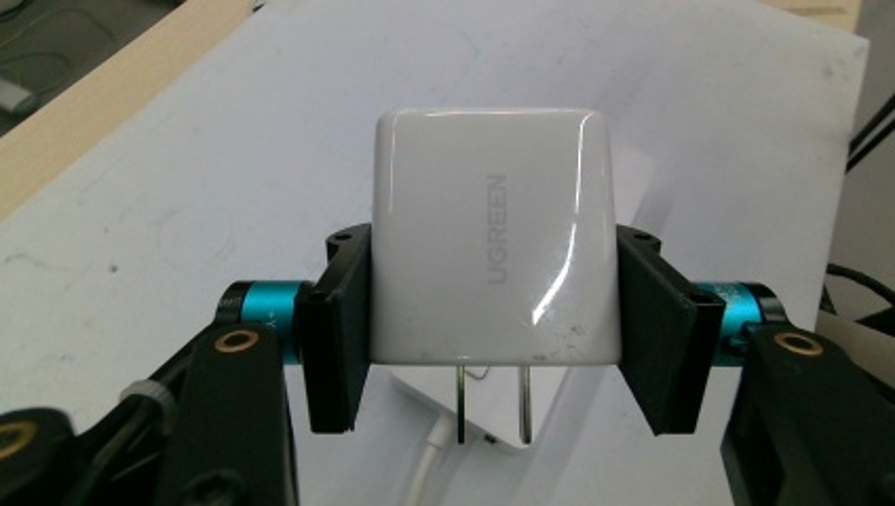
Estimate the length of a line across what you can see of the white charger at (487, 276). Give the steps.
Physical span ≈ 4.8 cm
Endpoints: (372, 276), (615, 276)
Span in the image = 615 - 372 = 243 px
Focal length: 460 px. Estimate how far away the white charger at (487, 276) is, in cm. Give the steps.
Depth = focal length · physical span / span in the image = 460 · 4.8 / 243 = 9.1 cm
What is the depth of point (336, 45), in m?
0.400
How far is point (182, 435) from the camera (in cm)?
5.2
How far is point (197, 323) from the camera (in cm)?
28.1
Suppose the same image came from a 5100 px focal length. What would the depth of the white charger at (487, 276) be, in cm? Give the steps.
Depth = focal length · physical span / span in the image = 5100 · 4.8 / 243 = 100.7 cm
